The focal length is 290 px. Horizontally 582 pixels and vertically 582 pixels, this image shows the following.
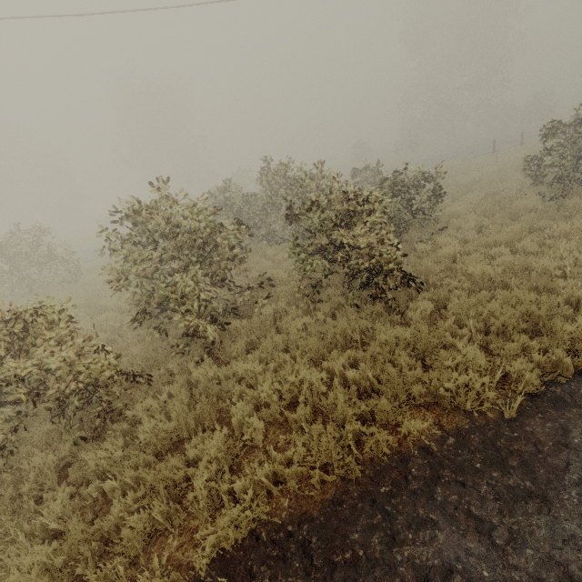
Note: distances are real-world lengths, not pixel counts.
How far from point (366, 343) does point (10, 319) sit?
607cm

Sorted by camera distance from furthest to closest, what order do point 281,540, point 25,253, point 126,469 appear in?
point 25,253 > point 126,469 > point 281,540

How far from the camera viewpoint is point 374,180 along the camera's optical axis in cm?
1513

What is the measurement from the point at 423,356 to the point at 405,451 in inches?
75.5

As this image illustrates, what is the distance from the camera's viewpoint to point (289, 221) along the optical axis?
7051 millimetres

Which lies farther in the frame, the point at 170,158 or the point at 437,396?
the point at 170,158

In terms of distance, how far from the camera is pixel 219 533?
304cm

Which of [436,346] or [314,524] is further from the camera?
[436,346]

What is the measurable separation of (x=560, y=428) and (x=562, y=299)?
2971 mm

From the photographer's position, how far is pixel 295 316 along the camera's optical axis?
7.26 m

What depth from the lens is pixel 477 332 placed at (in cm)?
496

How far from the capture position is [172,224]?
659 centimetres

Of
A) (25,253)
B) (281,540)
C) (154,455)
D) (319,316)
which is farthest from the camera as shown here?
(25,253)

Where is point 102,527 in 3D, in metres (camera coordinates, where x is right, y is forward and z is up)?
(-2.33, 3.59, -2.92)

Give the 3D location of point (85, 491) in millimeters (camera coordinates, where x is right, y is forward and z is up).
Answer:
(-2995, 4250, -2929)

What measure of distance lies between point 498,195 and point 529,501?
11506 mm

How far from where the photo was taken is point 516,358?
14.5 ft

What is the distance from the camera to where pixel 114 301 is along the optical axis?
10.9 meters

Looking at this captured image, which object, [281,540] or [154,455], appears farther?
[154,455]

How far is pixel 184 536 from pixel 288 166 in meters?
11.9
